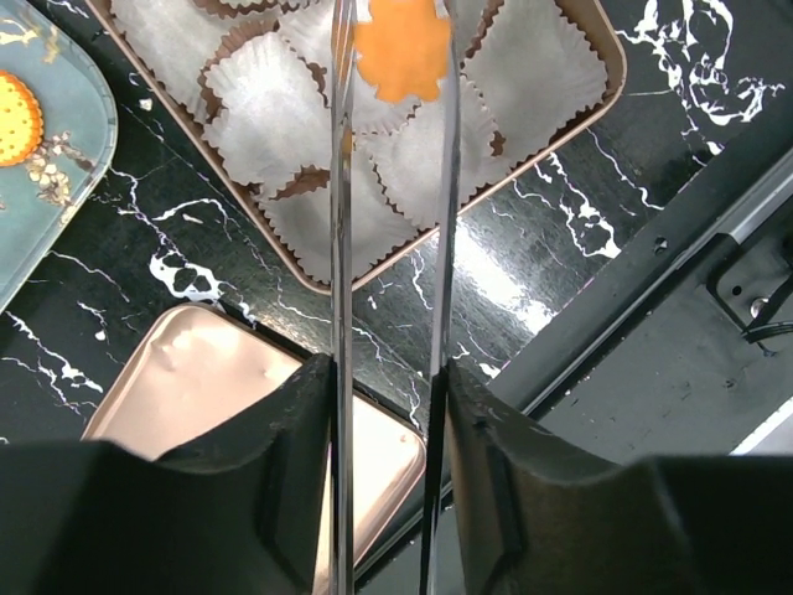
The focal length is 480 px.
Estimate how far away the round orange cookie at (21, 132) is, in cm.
23.7
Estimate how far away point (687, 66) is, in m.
0.275
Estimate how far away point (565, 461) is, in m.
0.071
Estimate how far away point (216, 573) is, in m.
0.058
